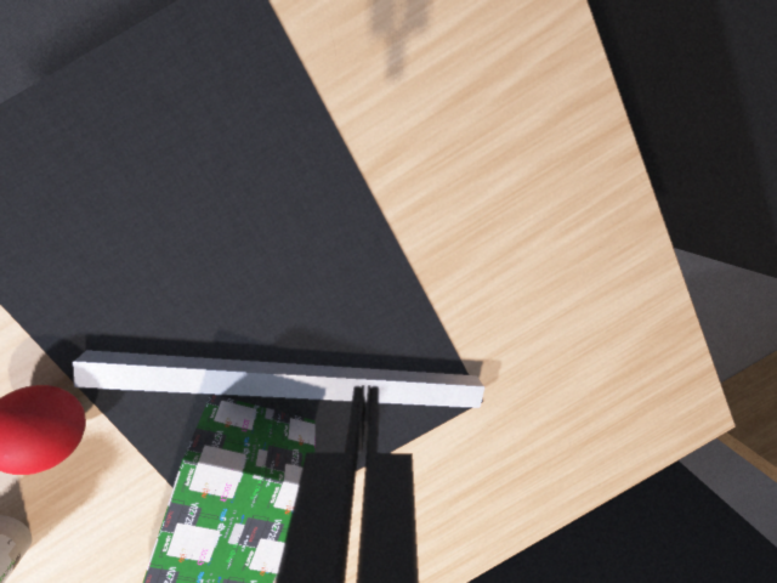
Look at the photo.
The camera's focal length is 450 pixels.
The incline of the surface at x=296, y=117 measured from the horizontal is 0 degrees.
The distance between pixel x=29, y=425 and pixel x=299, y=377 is 6.4 inches.
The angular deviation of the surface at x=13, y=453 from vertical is 82 degrees.
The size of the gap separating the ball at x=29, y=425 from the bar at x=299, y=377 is 0.3 inches.
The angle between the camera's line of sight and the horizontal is 70 degrees.
